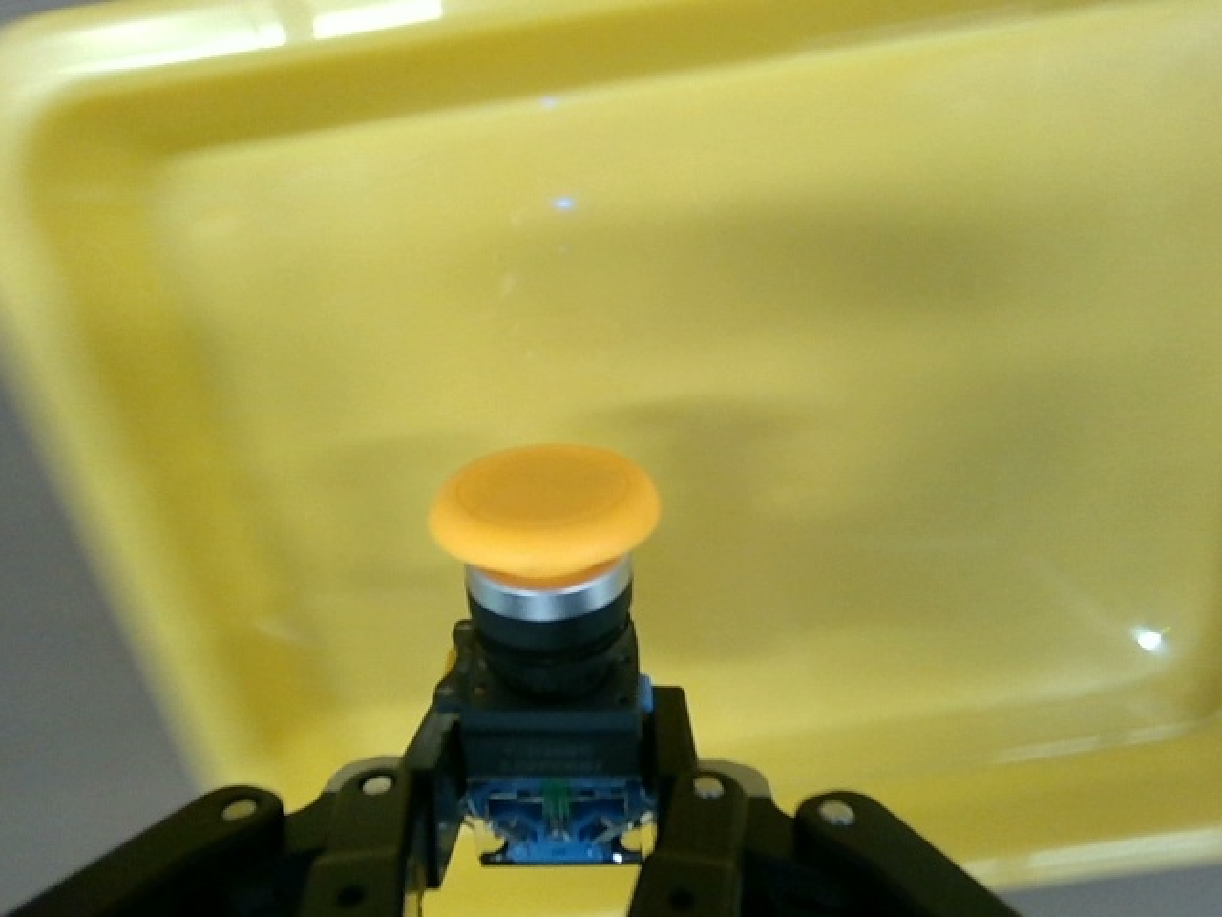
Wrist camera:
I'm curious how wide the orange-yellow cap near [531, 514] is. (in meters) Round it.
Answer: 0.04 meters
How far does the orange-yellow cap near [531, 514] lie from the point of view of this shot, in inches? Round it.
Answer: 5 inches
